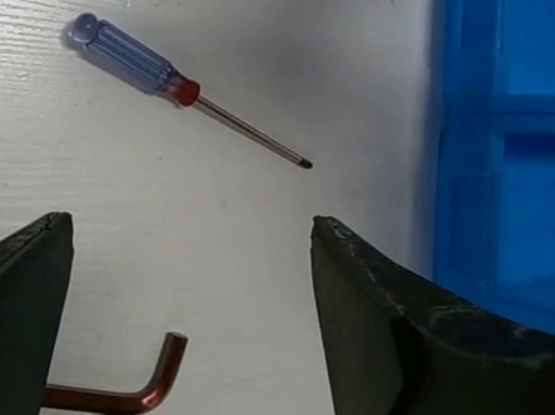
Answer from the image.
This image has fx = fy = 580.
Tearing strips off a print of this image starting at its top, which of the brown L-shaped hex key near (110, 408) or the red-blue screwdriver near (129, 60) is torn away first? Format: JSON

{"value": "the red-blue screwdriver"}

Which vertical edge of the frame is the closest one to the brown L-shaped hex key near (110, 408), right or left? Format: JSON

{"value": "left"}

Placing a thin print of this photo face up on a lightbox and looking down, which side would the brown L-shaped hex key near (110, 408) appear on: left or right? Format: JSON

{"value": "left"}

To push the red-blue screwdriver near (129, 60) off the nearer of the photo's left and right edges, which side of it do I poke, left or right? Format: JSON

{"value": "right"}

